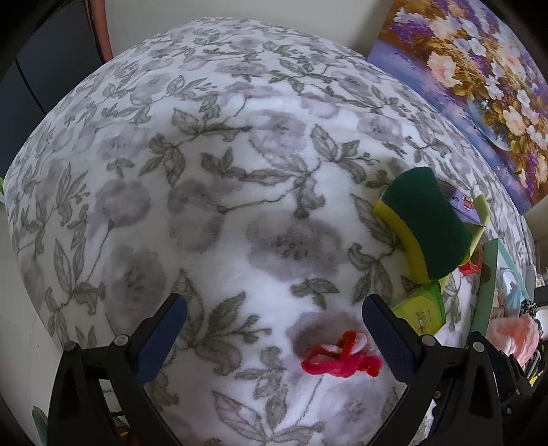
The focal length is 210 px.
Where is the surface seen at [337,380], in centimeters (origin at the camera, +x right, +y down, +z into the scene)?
(5.0, 11.2, 13.0)

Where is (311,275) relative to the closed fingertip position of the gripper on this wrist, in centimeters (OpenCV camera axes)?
(2.9, -0.5, 2.4)

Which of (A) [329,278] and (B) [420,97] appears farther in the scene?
(B) [420,97]

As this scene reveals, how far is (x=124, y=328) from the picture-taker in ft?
0.401

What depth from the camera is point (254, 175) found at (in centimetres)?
17.4

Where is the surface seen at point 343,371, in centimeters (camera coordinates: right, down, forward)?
(4.6, 9.0, 11.3)

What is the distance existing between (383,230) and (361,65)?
1.183ft

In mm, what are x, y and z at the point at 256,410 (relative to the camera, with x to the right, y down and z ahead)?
(-12, 130, 117)

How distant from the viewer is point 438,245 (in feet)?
0.460

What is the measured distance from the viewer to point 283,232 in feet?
0.531

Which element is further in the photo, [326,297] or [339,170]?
[339,170]

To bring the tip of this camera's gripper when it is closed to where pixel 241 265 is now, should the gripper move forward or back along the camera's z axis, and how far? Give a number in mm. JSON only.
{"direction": "forward", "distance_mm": 19}

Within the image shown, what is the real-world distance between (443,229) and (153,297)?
24.6 centimetres

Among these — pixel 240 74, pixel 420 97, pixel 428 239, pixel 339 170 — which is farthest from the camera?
pixel 420 97

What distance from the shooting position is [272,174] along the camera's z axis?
0.176 meters

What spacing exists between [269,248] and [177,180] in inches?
3.84

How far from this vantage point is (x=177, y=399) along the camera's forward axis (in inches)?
4.38

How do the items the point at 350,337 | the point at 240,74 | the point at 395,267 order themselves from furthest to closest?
1. the point at 240,74
2. the point at 395,267
3. the point at 350,337

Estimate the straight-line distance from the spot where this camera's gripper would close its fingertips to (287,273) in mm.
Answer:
25

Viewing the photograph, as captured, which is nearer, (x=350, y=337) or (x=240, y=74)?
(x=350, y=337)

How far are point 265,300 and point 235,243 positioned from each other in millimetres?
47

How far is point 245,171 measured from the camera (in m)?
0.174

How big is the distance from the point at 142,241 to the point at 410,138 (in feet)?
1.104

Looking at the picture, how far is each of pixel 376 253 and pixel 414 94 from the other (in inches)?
15.29

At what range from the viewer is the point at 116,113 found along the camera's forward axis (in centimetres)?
18.4

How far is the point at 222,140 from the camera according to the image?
0.597 ft

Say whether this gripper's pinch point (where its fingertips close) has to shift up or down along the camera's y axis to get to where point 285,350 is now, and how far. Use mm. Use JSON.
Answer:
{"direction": "down", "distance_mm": 47}
